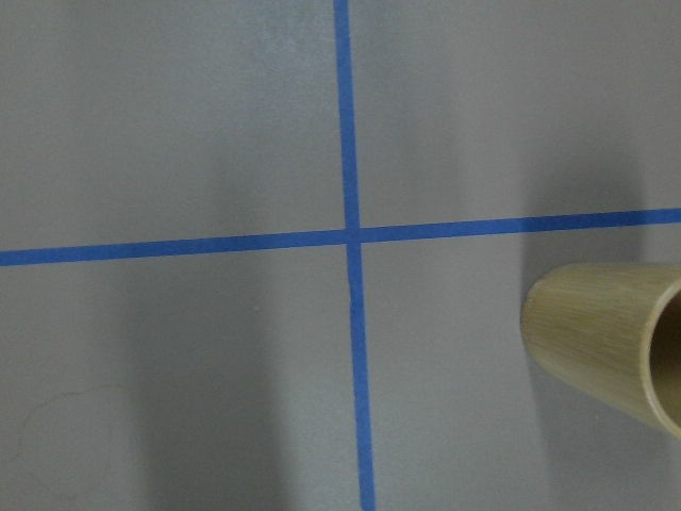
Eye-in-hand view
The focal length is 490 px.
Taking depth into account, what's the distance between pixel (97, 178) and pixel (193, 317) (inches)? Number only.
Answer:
4.5
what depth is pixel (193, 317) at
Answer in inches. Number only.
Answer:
12.9
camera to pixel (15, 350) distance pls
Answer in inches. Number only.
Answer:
12.8
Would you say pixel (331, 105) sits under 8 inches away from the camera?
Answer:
No.
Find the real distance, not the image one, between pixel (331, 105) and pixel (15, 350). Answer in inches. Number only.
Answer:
10.5
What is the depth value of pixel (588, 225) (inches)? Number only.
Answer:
13.1
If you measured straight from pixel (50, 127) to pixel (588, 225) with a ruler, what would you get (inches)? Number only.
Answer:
14.5
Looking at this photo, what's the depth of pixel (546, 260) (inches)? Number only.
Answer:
13.1
